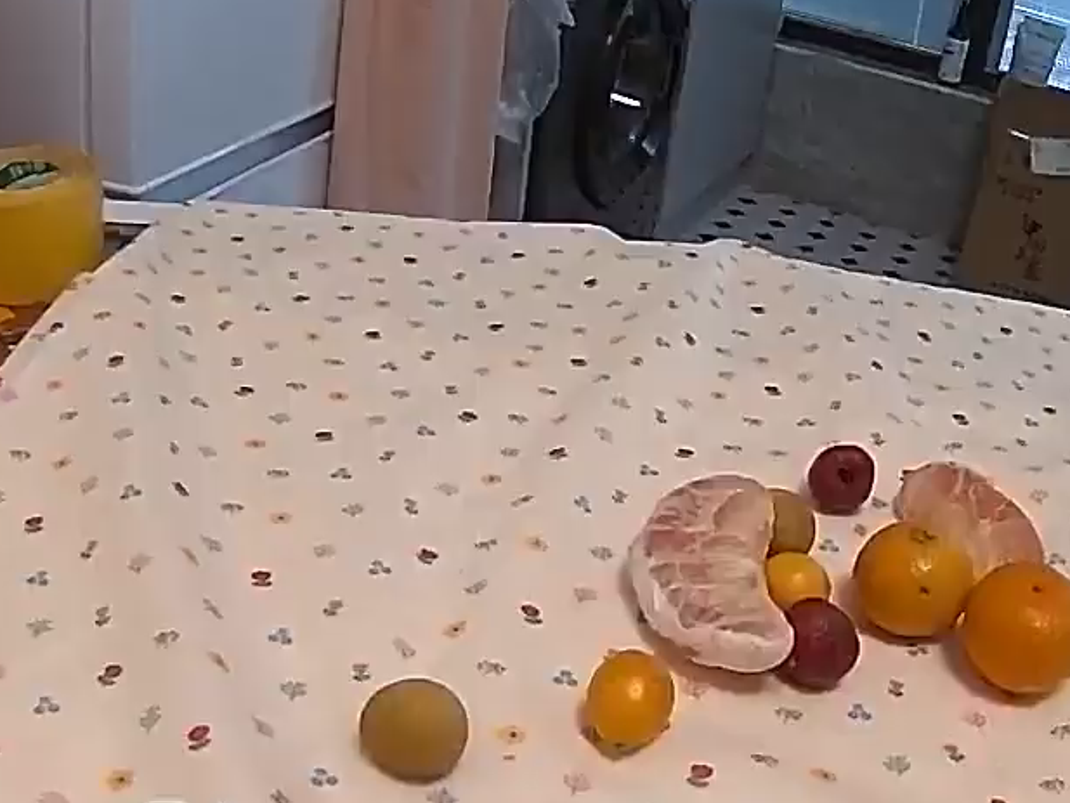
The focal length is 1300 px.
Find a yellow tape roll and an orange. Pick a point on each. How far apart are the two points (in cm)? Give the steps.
Yellow tape roll: pixel (23, 215), depth ≈ 50.6 cm
Orange: pixel (1024, 623), depth ≈ 38.7 cm
Difference in the image plane ≈ 41.9 cm
Depth difference = 50.6 - 38.7 = 11.9 cm
Straight-line distance = √(difference in the image plane² + depth difference²) = √(41.9² + 11.9²) = 43.6 cm
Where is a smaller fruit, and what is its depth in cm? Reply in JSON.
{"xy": [630, 694], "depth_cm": 34.8}
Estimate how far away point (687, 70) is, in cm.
230.5
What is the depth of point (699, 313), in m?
0.590
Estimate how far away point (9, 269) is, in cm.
51.3
